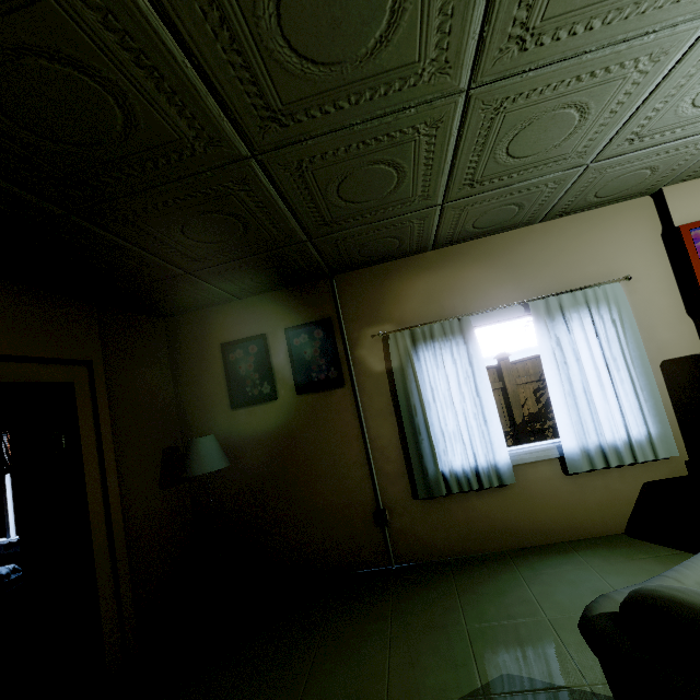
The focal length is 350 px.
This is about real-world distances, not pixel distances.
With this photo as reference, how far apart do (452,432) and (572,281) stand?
5.78ft

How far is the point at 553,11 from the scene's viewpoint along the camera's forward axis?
125cm

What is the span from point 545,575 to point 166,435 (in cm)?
345

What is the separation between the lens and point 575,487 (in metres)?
3.04

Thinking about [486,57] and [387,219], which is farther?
[387,219]

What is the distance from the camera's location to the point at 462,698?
1.78 metres

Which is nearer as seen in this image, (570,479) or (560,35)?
(560,35)

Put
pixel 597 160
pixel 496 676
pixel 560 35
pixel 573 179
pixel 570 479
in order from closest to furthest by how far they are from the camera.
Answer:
pixel 560 35, pixel 496 676, pixel 597 160, pixel 573 179, pixel 570 479

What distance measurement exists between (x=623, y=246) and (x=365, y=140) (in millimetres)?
2799

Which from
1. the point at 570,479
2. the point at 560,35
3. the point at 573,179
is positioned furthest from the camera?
the point at 570,479

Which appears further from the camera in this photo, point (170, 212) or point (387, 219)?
point (387, 219)

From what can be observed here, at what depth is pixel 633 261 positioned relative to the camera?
10.3 ft

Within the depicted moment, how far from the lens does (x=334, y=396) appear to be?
11.2 ft

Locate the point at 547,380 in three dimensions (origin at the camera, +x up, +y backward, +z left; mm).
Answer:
(-266, -3098, -1747)

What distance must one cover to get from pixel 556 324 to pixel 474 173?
5.46 feet

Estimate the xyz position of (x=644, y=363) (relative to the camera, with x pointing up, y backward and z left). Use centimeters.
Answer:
(-12, -300, -252)

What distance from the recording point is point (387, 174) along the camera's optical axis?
202 centimetres

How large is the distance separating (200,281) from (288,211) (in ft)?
4.00

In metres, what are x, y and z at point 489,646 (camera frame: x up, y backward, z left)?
(-1.75, -2.06, -0.82)

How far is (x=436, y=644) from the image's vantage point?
7.11ft

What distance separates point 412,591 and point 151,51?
3.48 metres

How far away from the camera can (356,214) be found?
2.40 metres

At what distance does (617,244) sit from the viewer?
3.16 metres
